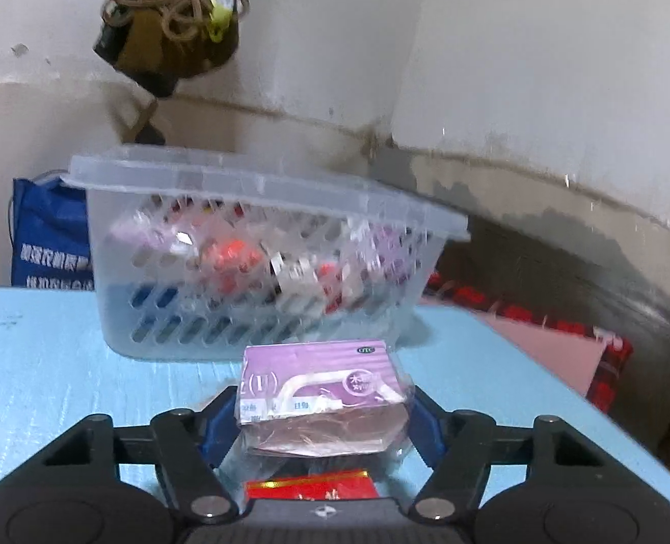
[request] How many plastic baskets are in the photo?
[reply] There is one plastic basket.
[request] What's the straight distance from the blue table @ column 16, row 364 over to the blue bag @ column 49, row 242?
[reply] 53.9 cm
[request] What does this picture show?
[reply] A black gripper holds a purple and white box in clear plastic above a light blue surface, with a translucent basket of assorted items and a blue bag behind it.
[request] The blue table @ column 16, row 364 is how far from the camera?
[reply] 17.5 cm
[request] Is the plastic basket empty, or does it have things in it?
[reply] It has things in it.
